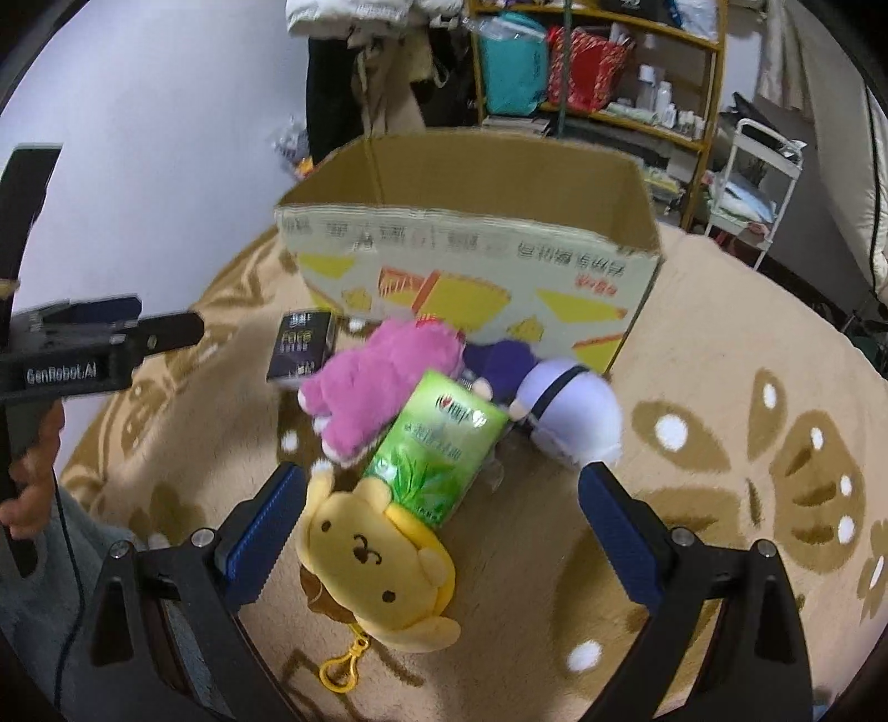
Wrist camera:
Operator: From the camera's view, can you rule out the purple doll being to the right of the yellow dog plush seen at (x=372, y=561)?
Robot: no
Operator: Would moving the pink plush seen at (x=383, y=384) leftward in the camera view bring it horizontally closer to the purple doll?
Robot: no
